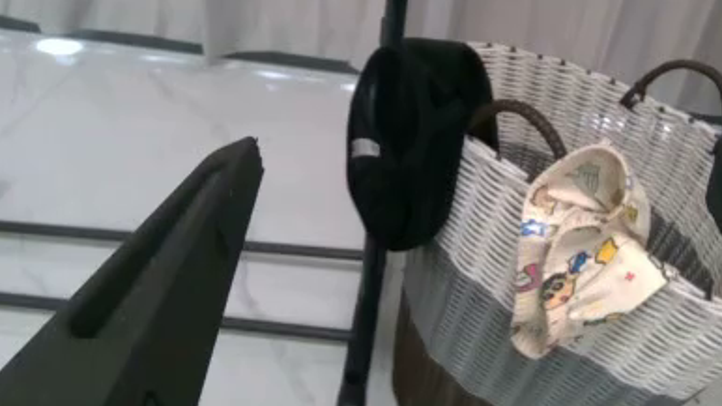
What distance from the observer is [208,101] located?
4.700 feet

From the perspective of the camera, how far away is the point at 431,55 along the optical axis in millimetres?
544

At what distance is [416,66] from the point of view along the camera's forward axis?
1.713 ft

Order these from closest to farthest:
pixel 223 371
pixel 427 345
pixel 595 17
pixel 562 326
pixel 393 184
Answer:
pixel 562 326 < pixel 393 184 < pixel 427 345 < pixel 223 371 < pixel 595 17

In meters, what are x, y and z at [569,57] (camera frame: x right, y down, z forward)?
(0.556, -0.389, 1.536)

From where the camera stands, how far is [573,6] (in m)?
1.464

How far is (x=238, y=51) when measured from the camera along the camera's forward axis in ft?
5.276

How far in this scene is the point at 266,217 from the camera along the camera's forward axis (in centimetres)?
115.5

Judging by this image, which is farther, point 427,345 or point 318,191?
point 318,191

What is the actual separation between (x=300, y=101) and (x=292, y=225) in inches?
16.96

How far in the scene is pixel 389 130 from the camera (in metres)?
0.572

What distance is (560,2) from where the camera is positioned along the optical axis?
1460 millimetres

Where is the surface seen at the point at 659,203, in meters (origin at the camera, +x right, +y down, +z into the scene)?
(0.393, 0.001, 0.754)

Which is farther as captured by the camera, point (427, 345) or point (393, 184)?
point (427, 345)

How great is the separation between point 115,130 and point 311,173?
418mm

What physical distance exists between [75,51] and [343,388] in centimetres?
113.4

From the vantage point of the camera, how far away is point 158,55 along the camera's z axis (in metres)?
1.567

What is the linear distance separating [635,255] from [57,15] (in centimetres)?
155.8

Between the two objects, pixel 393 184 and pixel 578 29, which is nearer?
pixel 393 184

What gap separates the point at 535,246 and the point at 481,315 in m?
0.166

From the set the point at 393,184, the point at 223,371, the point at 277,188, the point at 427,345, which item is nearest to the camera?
the point at 393,184

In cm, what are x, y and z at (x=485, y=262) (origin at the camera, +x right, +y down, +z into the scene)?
(12.6, 6.0, 60.3)

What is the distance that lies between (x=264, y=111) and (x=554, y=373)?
998 millimetres
